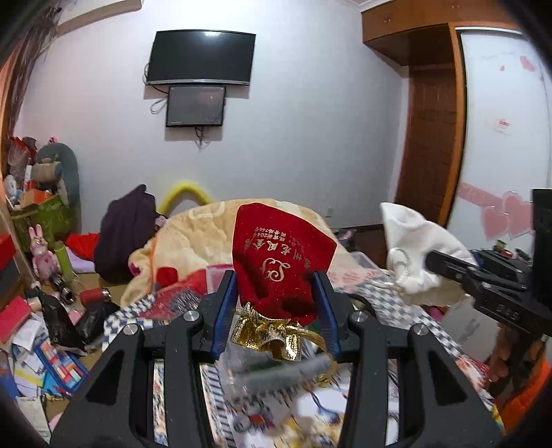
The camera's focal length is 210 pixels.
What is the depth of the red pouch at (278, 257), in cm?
12.3
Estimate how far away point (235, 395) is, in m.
0.166
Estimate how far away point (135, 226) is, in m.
0.682
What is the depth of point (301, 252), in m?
0.122
